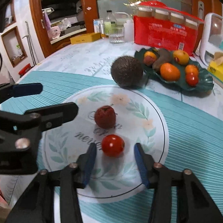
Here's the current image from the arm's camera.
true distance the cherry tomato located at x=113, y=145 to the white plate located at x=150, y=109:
9.2 centimetres
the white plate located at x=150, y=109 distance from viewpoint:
16.5 centimetres
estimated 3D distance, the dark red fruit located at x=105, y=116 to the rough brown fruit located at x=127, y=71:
8.6 centimetres
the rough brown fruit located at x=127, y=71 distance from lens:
16.7 centimetres
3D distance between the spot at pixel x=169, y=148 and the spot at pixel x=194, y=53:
60.5 centimetres
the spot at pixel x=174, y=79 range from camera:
18.1 centimetres
